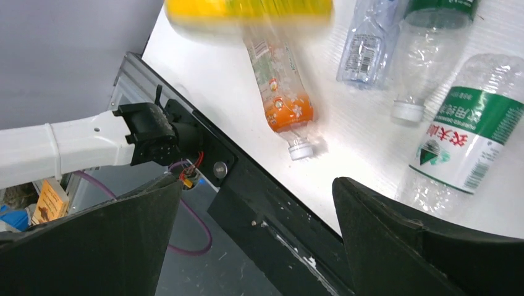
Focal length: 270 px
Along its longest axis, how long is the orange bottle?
That's around 182 millimetres.

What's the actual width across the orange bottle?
Maybe 56 millimetres.

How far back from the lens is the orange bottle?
It's about 337 millimetres away.

